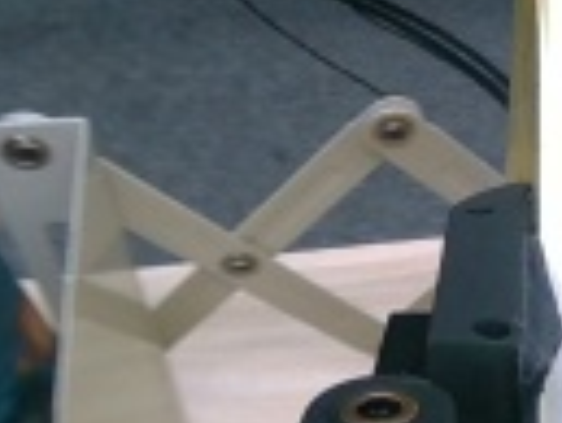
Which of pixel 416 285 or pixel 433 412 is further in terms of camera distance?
pixel 416 285

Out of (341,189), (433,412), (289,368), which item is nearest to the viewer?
(433,412)

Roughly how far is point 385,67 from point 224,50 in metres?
0.232

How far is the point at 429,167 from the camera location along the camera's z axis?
0.721ft

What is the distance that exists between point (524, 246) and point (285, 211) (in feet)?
0.470

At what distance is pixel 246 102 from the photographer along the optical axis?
1350 millimetres

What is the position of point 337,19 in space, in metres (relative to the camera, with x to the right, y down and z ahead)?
(0.089, -0.288, 1.449)

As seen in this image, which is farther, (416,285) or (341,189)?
(416,285)

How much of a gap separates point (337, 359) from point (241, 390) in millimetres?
34

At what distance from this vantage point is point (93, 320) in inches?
7.87

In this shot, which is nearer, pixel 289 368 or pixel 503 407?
pixel 503 407

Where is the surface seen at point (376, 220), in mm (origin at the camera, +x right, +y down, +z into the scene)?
(119, 11, 1172)

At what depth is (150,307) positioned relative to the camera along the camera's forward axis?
0.268 metres

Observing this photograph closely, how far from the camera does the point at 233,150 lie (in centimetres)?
129.0

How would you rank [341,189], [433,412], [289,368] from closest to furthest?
[433,412] < [341,189] < [289,368]

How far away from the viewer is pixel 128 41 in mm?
1448

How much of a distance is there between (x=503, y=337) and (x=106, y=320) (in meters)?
0.144

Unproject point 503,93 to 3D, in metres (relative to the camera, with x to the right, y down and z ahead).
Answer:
(0.313, -0.168, 1.316)

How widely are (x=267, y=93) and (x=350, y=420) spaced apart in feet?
4.251

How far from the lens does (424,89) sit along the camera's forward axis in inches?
52.61

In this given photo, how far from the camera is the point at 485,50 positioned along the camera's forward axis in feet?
4.516

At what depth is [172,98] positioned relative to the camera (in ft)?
4.479

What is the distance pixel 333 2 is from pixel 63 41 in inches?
15.26
